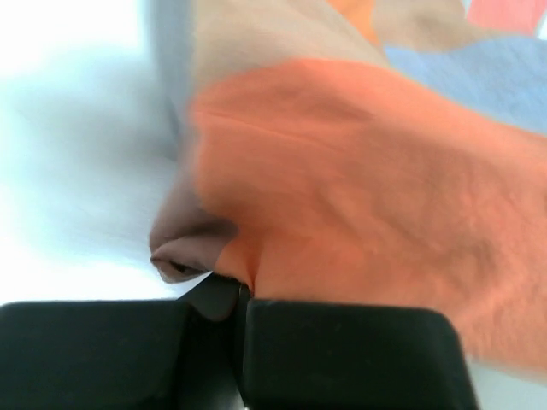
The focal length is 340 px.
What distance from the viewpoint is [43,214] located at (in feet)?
0.482

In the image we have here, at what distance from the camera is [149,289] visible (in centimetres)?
18.5

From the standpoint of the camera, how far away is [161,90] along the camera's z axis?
6.26 inches

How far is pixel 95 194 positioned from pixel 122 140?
0.028 metres

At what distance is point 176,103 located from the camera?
6.39 inches

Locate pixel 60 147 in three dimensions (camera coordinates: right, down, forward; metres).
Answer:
(-0.092, -0.026, 0.143)

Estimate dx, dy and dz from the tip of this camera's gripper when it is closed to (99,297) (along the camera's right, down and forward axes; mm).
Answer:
(-83, 29, 22)

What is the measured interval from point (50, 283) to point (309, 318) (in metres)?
0.167

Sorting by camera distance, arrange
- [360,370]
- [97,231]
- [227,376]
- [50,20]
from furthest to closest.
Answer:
[97,231] → [50,20] → [227,376] → [360,370]

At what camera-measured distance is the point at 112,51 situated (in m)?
0.144

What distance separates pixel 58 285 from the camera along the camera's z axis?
159mm

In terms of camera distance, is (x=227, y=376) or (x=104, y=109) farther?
(x=104, y=109)

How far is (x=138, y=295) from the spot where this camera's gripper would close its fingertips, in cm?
8.1

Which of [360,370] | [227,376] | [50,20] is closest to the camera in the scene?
[360,370]

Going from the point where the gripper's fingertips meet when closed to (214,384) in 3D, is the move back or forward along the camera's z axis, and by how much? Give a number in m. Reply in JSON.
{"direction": "back", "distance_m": 0.090}

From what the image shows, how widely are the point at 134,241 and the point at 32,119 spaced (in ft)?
0.231

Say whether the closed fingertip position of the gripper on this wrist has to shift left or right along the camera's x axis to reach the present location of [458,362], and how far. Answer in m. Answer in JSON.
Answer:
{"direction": "right", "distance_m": 0.024}

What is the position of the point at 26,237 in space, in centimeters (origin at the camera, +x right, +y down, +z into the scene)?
(-10.9, 1.3, 14.6)

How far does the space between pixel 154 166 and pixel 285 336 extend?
0.151m

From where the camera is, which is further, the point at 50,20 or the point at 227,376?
the point at 50,20

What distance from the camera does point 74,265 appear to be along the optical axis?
0.160 metres

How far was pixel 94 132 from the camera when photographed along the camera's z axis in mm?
148

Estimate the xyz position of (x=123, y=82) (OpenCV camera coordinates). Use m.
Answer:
(-0.067, -0.056, 0.149)

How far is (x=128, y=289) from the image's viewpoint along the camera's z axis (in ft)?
0.585

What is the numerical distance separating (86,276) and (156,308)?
6.11 inches

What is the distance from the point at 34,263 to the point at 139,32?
4.52 inches

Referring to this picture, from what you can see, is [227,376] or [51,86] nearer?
[227,376]
